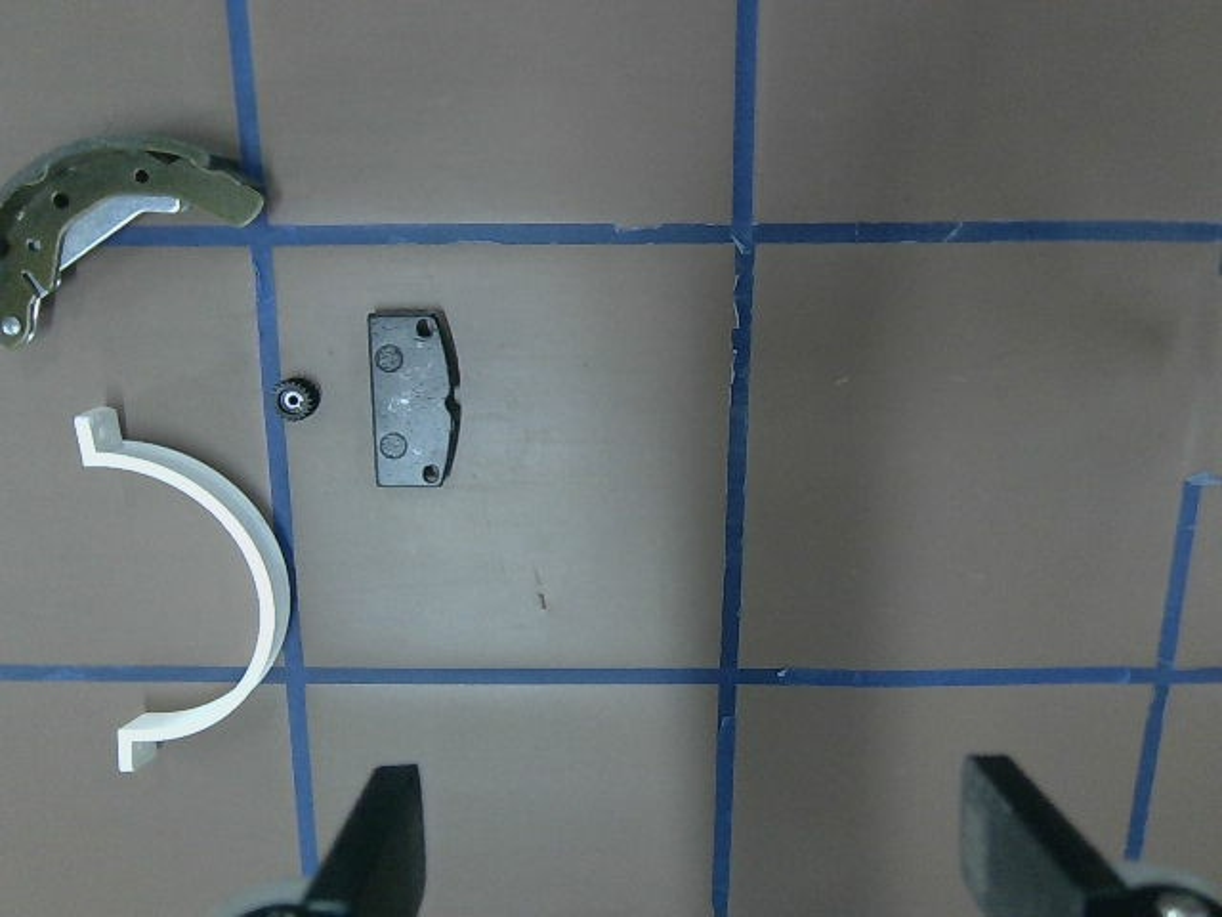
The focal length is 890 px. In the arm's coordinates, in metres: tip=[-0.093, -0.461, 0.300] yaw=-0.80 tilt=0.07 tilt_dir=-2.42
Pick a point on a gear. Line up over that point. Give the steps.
Gear: at (298, 396)
Spot straight below the gripper: (646, 461)
Offset right in the image ~ -0.176 m
Offset up in the image ~ 0.038 m
Image right, in the arm's axes = (cos(yaw), sin(yaw)) = (cos(-0.80), sin(-0.80)) = (0.697, -0.717)
Image up, in the arm's axes = (-sin(yaw), cos(yaw)) = (0.717, 0.697)
Move = offset right * image right + offset up * image up = -0.176 * (0.697, -0.717) + 0.038 * (0.717, 0.697) = (-0.095, 0.153) m
New position = tip + move = (-0.093, -0.461) + (-0.095, 0.153) = (-0.188, -0.308) m
Distance to move = sqrt((-0.095)**2 + 0.153**2) = 0.180 m
Already lined up (within 0.02 m)? 0.180 >= 0.02, so no
